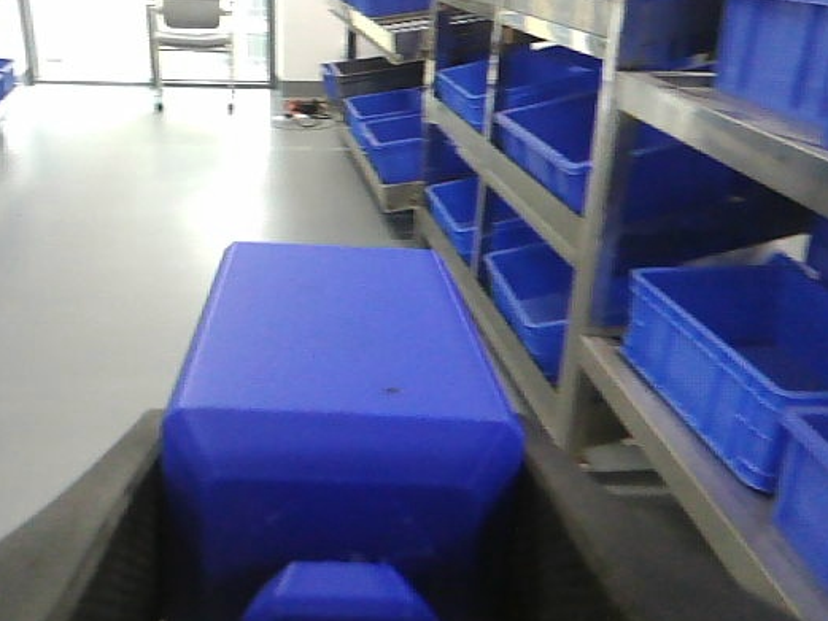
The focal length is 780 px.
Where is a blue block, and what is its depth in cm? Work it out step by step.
Position in the image: (342, 426)
Edges: (162, 461), (518, 461)
Apparent span = 518 − 162 = 356 px
Real span ≈ 4.6 cm
Depth = focal length × real span ÷ apparent span = 780 × 4.6 ÷ 356 = 10.1 cm
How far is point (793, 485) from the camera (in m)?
1.005
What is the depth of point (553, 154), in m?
1.609
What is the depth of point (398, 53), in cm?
275.7
